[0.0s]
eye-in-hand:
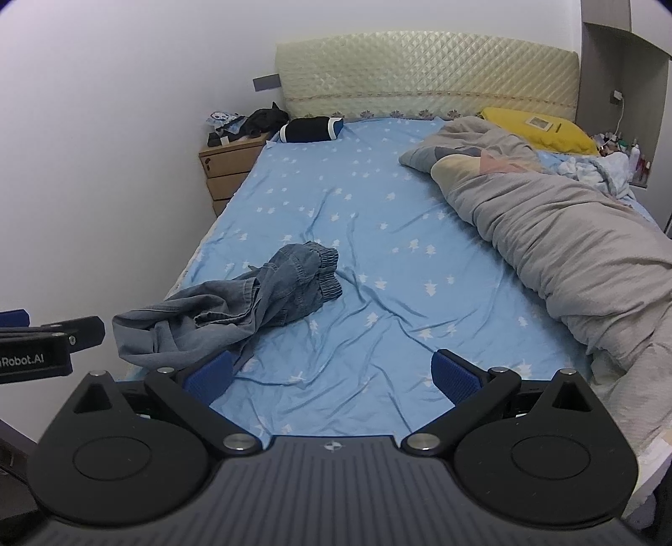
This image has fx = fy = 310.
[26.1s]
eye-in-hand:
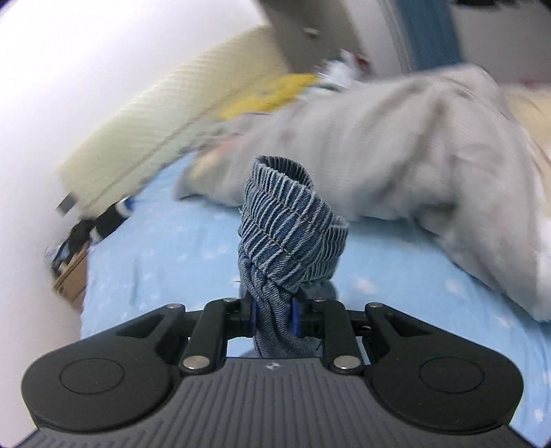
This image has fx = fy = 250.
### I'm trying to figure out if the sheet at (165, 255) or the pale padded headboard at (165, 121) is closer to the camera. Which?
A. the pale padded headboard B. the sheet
B. the sheet

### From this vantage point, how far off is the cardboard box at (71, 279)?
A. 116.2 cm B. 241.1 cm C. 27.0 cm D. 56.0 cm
A. 116.2 cm

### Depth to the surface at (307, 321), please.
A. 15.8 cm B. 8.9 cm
B. 8.9 cm

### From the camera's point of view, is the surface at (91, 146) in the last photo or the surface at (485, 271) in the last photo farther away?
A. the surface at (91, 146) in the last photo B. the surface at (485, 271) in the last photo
A. the surface at (91, 146) in the last photo

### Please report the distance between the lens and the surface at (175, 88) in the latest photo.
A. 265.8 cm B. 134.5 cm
B. 134.5 cm

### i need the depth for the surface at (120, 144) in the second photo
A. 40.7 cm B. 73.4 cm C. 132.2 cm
C. 132.2 cm

